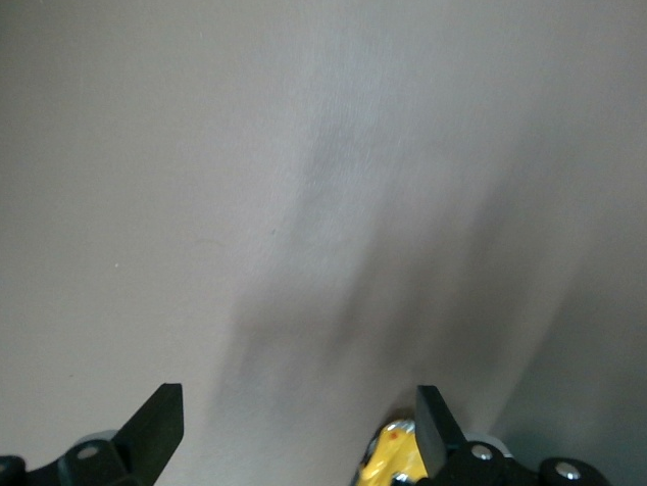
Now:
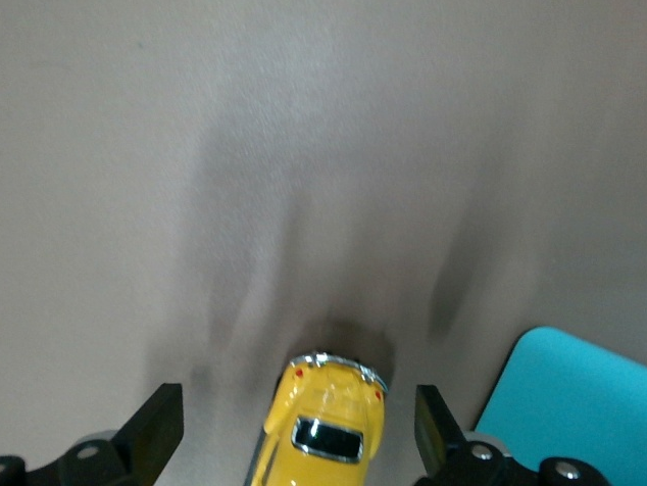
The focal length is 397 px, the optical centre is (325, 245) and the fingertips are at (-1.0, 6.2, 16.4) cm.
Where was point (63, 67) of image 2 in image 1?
[216, 243]
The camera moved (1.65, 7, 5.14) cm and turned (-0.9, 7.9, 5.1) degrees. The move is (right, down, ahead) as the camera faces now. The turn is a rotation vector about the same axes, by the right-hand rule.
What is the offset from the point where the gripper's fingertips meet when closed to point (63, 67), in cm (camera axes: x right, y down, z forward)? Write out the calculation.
In image 1: (216, 243)
Lens distortion: small
Without the rotation = (216, 243) rotated by (0.9, -7.9, -5.1) degrees = (154, 249)
Shift in y = 249 - 67 = 182 px
Pixels from centre = 249 - 245 = 4 px
Depth = (focal length · move down - pixels from centre · move ahead) / shift = (397 · 7 - 4 · 5.14) / 182 = (2779 - 20.56) / 182 = 2758.44 / 182 = 15.2 cm
Right of the camera ≈ -10.2 cm
Down from the camera ≈ -6.9 cm
From the fingertips = (right, down, depth) - fingertips = (-10.2, -6.9, 15.2) - (-1.0, 6.2, 16.4) = (-9.2, -13.1, -1.2) cm
If I closed now, would that point be between the fingertips? no
